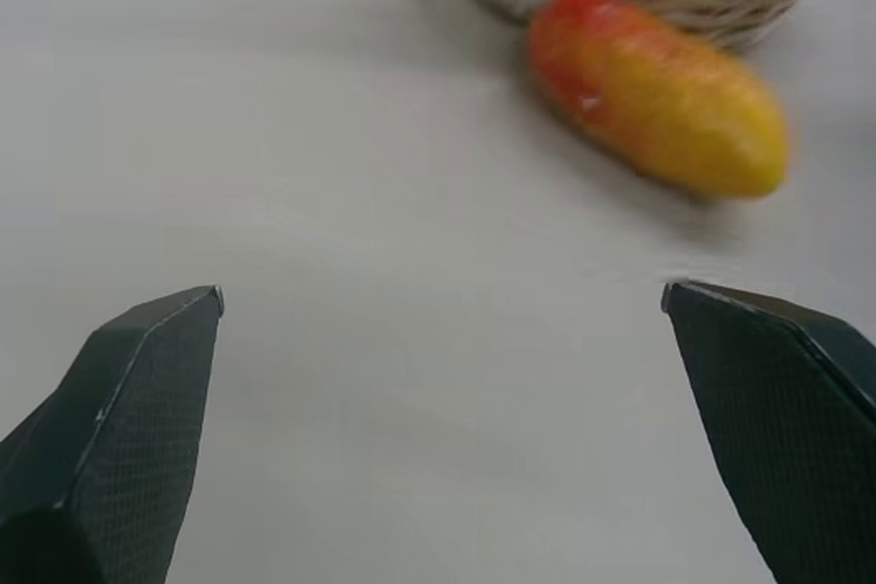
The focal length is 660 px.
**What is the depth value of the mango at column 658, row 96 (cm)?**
23.5 centimeters.

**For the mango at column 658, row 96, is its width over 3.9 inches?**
Nope.

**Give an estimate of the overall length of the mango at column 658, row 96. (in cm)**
11.5 centimeters.

